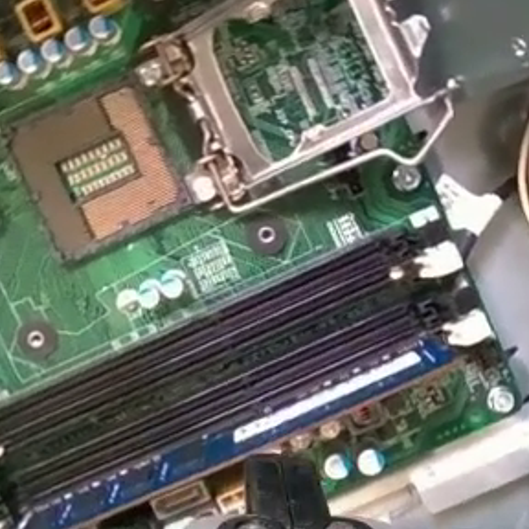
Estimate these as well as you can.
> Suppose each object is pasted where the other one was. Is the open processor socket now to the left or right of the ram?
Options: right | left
right
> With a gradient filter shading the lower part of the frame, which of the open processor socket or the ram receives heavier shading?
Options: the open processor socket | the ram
the ram
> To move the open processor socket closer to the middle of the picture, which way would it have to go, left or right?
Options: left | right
right
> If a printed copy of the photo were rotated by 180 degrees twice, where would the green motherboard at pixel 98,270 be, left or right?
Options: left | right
left
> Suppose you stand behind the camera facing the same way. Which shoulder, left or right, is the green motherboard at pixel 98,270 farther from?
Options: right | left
right
